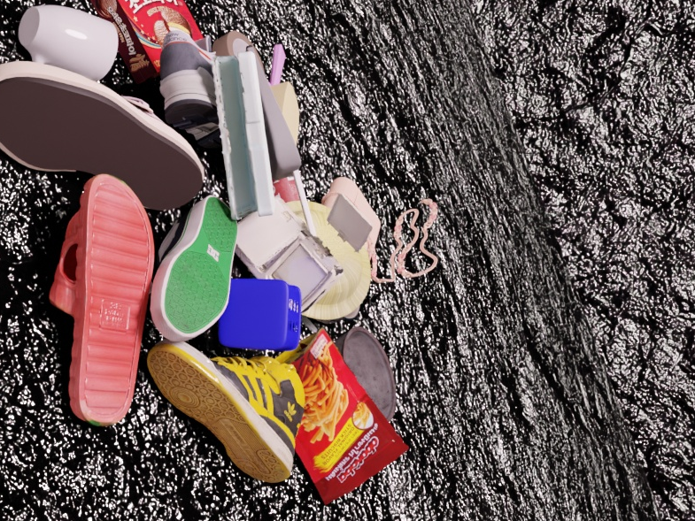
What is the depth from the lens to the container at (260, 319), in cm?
97.9
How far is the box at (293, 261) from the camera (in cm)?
104.3
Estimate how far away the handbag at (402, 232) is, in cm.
130.6
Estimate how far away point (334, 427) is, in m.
1.05
